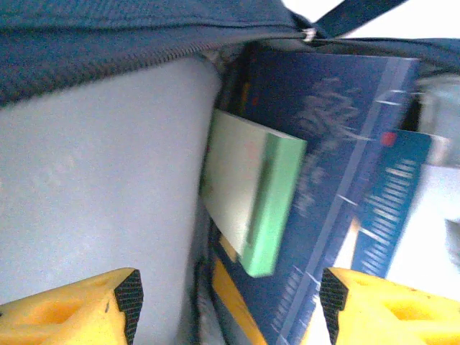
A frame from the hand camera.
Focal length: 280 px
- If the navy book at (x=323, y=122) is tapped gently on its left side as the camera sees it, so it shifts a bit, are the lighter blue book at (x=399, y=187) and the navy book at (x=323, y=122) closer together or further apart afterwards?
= closer together
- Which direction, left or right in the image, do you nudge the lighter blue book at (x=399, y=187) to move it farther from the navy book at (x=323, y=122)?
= right
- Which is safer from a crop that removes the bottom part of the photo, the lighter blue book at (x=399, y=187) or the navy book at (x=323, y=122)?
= the navy book
